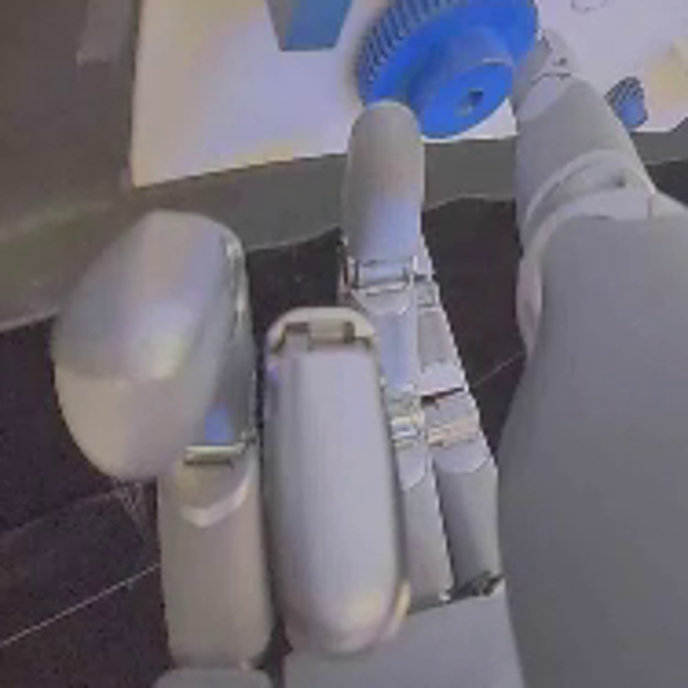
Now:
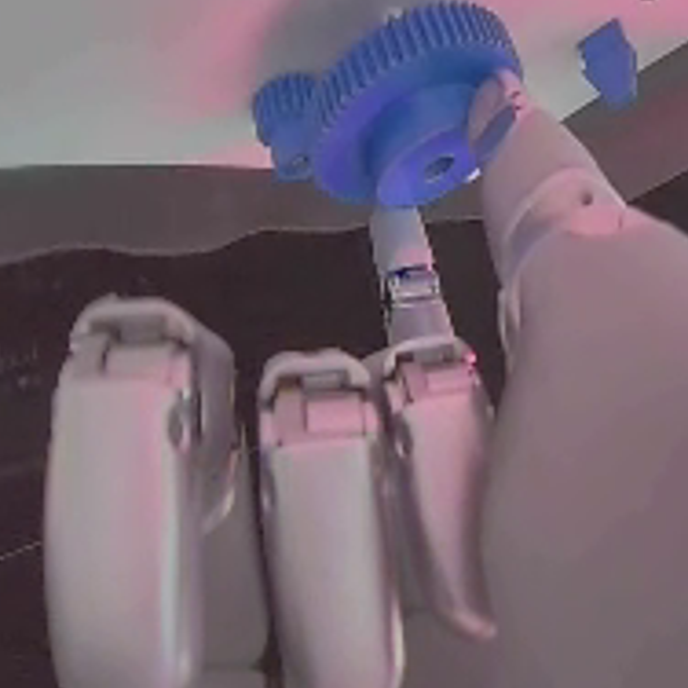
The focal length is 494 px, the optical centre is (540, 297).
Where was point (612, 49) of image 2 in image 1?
out of view
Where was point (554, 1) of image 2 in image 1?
out of view
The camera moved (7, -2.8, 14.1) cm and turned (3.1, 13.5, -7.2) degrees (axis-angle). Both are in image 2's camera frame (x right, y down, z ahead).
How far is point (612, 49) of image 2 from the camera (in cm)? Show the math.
Match in image 1: out of view, so can't triangulate
Depth: about 18.3 cm
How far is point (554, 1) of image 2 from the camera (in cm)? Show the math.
Match in image 1: out of view, so can't triangulate
Depth: about 15.6 cm
